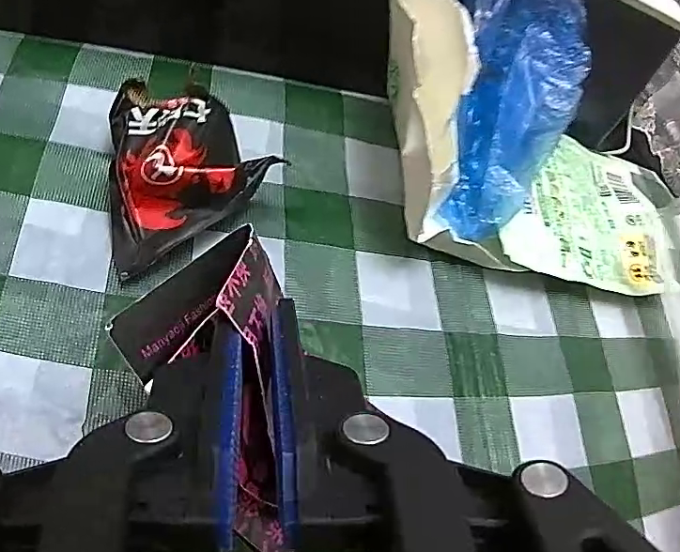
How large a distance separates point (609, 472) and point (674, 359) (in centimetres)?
8.4

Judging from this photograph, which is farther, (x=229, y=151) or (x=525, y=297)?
(x=525, y=297)

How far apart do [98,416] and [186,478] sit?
0.094 meters

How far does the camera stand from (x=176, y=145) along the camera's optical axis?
18.4 centimetres

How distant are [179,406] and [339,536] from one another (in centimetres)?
3.3

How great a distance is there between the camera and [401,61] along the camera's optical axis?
0.215 m

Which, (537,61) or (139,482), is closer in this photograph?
(139,482)

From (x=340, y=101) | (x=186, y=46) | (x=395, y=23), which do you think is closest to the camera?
(x=395, y=23)

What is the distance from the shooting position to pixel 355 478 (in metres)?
0.076

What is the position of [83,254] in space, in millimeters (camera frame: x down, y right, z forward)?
(-5, -83, 175)

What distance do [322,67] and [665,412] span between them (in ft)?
0.747

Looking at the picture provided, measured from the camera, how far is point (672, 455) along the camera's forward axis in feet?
0.725

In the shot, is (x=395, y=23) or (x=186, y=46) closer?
(x=395, y=23)

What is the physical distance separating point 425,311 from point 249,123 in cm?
10.4

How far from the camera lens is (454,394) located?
0.657 feet

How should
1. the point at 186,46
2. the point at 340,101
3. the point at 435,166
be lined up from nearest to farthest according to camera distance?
1. the point at 435,166
2. the point at 186,46
3. the point at 340,101

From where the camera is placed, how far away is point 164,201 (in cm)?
18.7

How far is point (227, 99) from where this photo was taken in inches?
9.14

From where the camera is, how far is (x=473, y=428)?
196mm

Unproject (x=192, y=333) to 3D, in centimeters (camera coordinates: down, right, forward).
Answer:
(1.3, -3.2, 12.6)

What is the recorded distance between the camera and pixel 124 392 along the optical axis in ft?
0.521

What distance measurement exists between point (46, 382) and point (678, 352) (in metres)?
0.278

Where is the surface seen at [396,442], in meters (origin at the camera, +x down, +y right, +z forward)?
(0.024, 0.008, 0.079)
